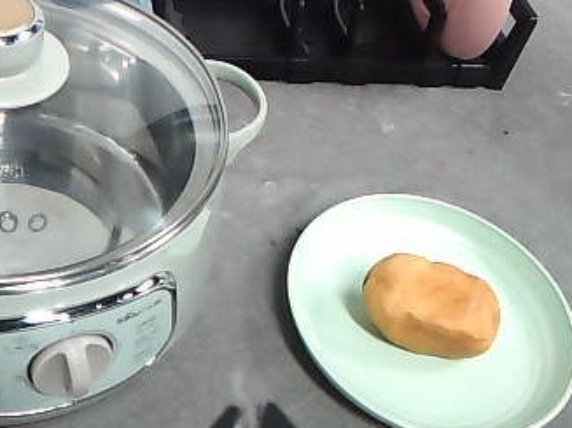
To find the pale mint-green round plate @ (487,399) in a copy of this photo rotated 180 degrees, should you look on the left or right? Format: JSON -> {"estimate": "left"}
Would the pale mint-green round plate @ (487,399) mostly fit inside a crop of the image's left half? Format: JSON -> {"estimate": "no"}
